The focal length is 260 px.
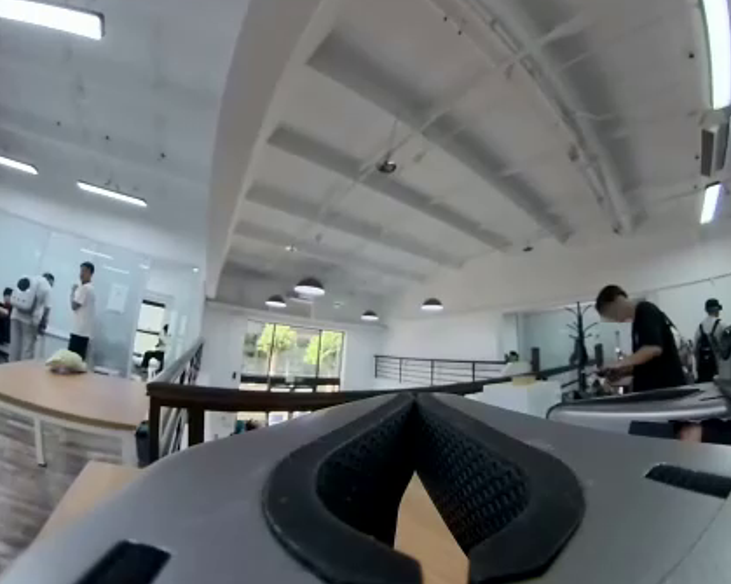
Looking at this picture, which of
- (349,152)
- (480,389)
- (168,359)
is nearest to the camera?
(480,389)

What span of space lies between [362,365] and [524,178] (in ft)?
18.57

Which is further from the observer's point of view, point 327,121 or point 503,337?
point 503,337

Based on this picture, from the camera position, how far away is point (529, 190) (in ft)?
11.17

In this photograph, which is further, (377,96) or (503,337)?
(503,337)

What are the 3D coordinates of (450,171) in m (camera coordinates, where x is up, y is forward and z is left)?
(1.722, 3.387, -1.192)

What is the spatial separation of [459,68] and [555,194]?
8.976 ft

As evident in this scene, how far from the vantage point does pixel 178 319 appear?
5217 millimetres

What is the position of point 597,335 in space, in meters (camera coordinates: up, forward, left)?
(-0.977, 4.003, -4.481)

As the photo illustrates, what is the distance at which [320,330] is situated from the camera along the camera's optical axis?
682.3 centimetres

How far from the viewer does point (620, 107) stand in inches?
59.40

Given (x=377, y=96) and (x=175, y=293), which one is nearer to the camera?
(x=377, y=96)

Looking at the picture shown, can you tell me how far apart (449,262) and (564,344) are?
3.26m

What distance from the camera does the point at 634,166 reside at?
216.2 centimetres

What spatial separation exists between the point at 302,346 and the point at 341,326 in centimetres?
107.5

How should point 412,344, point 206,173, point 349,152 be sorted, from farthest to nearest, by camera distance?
1. point 412,344
2. point 206,173
3. point 349,152

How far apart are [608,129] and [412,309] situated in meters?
5.85

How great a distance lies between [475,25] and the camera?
123.9cm

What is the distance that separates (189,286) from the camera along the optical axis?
5.46 meters

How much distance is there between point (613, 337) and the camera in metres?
3.77

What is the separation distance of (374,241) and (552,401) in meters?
4.47

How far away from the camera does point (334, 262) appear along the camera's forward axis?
6220mm

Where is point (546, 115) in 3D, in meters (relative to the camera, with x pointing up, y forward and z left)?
(1.733, 1.879, -1.745)
